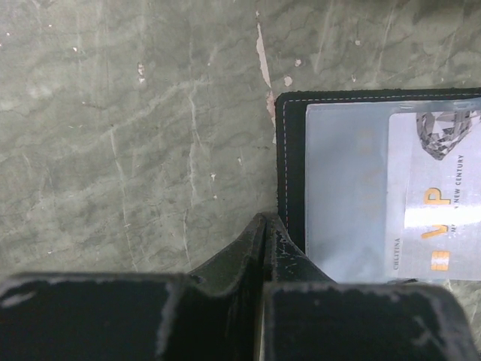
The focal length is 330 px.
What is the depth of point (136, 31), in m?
0.121
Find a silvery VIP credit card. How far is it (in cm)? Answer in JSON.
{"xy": [451, 147], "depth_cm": 15.2}
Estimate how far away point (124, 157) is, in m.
0.131
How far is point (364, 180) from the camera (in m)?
0.152
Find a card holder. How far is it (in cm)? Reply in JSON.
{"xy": [353, 255], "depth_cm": 16.1}
